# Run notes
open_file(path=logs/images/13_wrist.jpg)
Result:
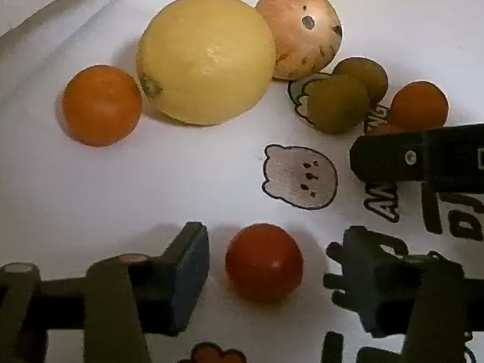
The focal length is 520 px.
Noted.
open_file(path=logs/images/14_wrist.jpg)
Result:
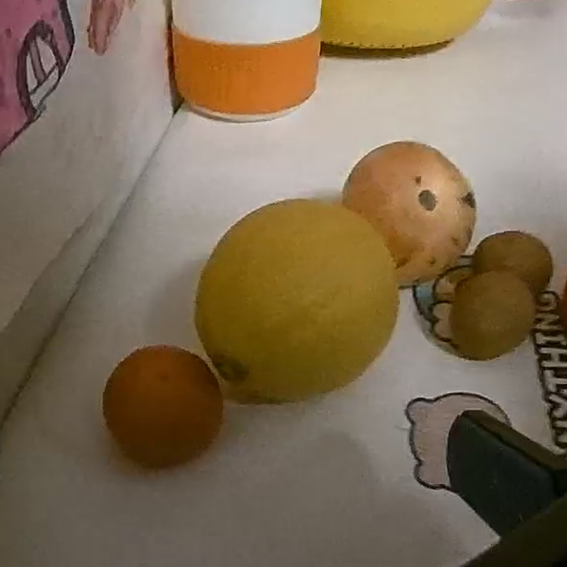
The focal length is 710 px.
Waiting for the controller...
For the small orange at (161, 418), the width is 3 cm.
